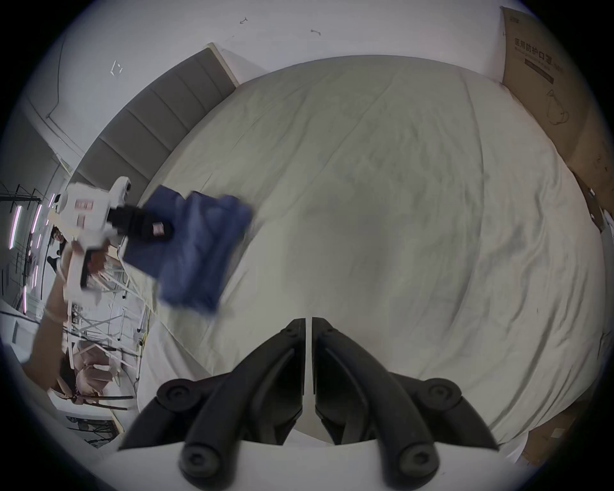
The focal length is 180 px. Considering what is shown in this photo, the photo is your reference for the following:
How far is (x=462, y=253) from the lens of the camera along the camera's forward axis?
14.5cm

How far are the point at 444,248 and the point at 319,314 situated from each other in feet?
0.483

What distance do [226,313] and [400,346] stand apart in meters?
0.201

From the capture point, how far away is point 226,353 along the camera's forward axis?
0.610ft

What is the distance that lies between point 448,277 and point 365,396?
158mm

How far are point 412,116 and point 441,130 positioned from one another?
6.0 centimetres

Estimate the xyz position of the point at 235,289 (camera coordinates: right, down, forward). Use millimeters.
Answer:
(-91, 55, 215)

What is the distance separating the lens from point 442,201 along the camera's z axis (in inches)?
6.77

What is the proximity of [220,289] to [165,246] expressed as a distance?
0.151m

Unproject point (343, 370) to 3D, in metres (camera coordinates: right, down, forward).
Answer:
(0.015, 0.050, 0.061)

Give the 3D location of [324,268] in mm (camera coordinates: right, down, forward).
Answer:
(18, 24, 189)

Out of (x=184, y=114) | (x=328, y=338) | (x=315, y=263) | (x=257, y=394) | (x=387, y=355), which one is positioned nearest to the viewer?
(x=257, y=394)

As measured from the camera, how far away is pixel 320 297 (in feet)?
0.586

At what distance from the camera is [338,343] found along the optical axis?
0.076 metres

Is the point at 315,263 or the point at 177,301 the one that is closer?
the point at 315,263

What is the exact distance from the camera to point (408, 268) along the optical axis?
0.161 m

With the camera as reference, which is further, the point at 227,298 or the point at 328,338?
the point at 227,298

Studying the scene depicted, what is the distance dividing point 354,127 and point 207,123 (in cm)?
65.8

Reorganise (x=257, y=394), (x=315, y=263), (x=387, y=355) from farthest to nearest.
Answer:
1. (x=315, y=263)
2. (x=387, y=355)
3. (x=257, y=394)

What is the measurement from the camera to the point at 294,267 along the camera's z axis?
7.91 inches

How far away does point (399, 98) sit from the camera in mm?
269

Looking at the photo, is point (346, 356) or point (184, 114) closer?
point (346, 356)

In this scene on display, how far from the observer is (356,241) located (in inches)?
7.44
